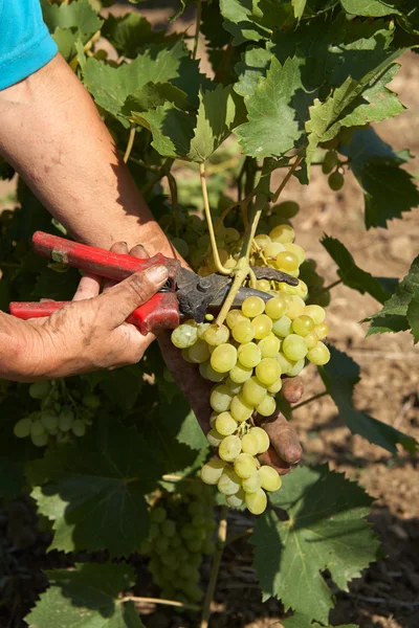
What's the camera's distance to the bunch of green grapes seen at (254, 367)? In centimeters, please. about 76.8 cm
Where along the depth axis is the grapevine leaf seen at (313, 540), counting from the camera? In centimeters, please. about 97.9 cm
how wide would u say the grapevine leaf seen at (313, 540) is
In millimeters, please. about 107 mm
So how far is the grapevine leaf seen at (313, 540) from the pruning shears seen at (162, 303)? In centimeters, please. about 30.7 cm
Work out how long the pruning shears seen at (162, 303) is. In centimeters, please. about 20.3 cm
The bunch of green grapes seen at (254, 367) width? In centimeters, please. about 10.4 cm
